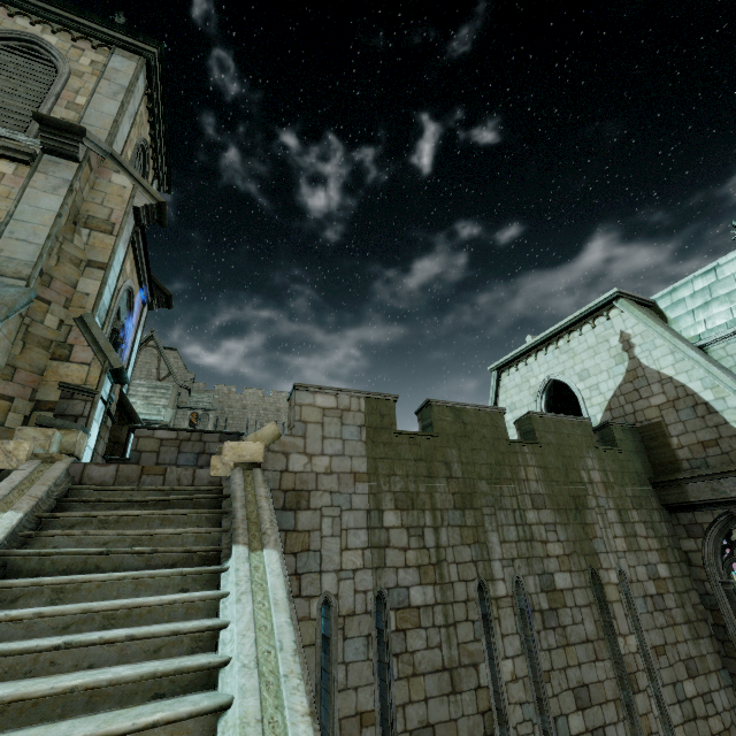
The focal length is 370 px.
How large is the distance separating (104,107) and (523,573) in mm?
15794

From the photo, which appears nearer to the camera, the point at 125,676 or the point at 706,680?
the point at 125,676

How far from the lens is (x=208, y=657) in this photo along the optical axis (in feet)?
10.7

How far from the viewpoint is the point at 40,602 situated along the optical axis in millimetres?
3539

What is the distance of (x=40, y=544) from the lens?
4176 millimetres

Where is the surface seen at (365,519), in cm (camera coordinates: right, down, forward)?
(-5, 286, 695)

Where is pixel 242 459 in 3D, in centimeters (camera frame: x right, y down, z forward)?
(-221, 161, 647)

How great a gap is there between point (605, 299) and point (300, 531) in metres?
12.5

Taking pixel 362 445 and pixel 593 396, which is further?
pixel 593 396

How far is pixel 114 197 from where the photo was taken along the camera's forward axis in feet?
29.9

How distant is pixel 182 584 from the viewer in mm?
4039

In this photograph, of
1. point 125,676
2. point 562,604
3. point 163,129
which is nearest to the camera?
point 125,676

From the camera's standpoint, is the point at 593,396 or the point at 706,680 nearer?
the point at 706,680

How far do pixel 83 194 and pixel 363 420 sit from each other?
331 inches

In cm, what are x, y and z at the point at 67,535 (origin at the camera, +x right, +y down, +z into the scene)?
(-350, 195, 429)

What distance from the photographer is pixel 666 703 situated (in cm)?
788

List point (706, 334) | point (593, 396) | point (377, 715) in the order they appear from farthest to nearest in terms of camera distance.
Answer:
point (593, 396) > point (706, 334) > point (377, 715)

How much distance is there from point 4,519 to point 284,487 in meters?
3.61

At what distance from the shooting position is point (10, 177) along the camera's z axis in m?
7.58

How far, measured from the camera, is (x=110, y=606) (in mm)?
3496

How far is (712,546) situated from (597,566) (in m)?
3.67

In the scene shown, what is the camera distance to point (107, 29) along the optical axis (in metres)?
11.1

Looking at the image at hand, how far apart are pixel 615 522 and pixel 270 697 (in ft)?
32.4
